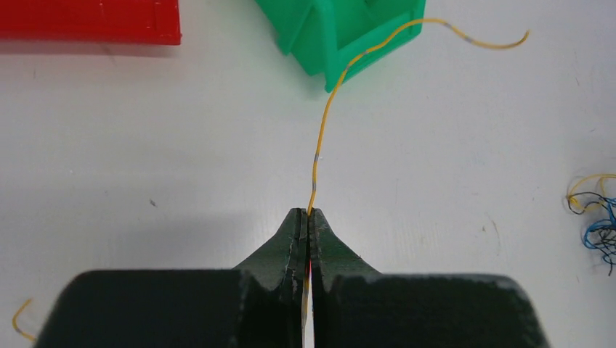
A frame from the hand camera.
Operator: what depth is the surface at (292, 98) at
[inches] No need to be exact. Return JSON.
Robot: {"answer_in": 11}
Operator: Can you see whether the surface at (420, 269) or the surface at (53, 293) is farther from the camera? Return JSON.
Robot: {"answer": "surface at (420, 269)"}
Operator: Compared with the surface at (50, 274), is the surface at (100, 75) farther from the camera? Return JSON.
Robot: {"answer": true}
Operator: Am I right that the surface at (95, 254) is closer to the camera than the surface at (255, 22), or not? Return JSON.
Robot: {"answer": true}
